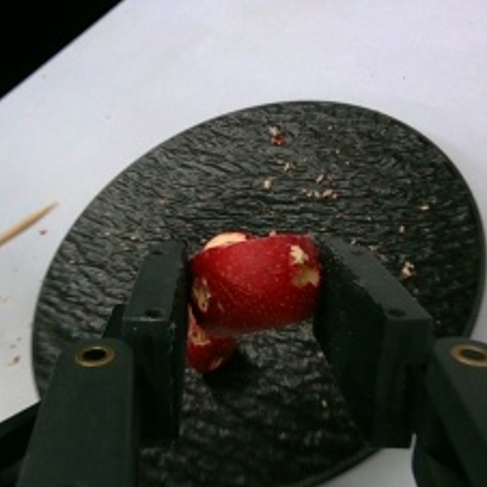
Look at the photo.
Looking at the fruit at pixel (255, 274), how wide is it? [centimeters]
The true width of the fruit at pixel (255, 274) is 2.6 cm.
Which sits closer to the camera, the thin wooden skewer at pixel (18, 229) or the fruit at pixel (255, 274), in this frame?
When the thin wooden skewer at pixel (18, 229) and the fruit at pixel (255, 274) are compared by distance to the camera, the closer is the fruit.
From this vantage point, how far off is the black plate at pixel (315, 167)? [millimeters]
Seen from the camera, the black plate at pixel (315, 167) lies at a depth of 239 mm.
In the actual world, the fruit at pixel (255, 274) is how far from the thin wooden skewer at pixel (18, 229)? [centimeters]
The actual distance between the fruit at pixel (255, 274) and the thin wooden skewer at pixel (18, 229) is close to 28.8 cm.
